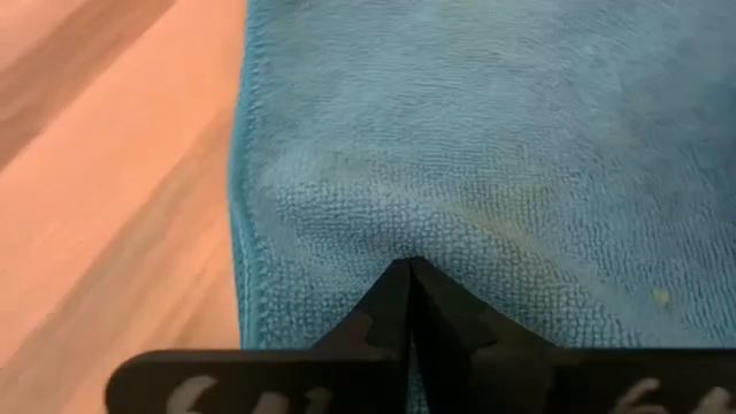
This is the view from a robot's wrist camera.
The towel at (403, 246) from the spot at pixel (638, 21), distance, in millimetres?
122
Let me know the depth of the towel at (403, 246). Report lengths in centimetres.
10.6
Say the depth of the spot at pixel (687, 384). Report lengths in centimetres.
3.5
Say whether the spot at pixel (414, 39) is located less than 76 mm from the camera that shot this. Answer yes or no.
No
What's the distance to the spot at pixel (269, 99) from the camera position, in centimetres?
12.0
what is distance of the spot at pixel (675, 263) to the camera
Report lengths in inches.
4.3
